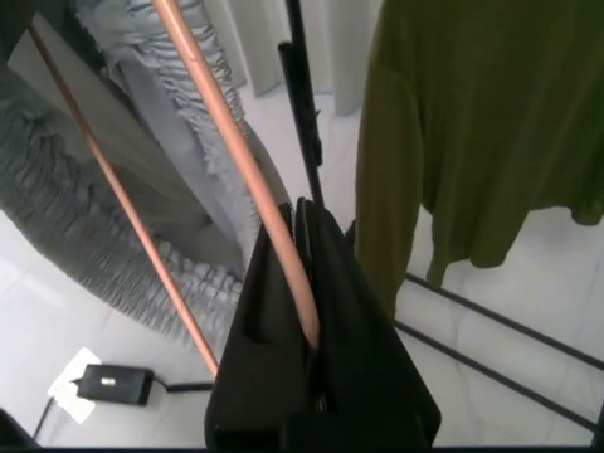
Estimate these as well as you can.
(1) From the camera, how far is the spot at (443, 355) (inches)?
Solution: 42.3 in
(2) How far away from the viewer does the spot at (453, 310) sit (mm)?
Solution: 1133 mm
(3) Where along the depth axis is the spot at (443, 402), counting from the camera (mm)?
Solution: 1014 mm
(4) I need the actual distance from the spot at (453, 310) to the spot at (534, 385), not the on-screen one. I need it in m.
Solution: 0.242 m
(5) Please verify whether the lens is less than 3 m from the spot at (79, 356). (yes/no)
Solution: yes
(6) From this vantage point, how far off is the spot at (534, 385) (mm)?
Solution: 1009 mm
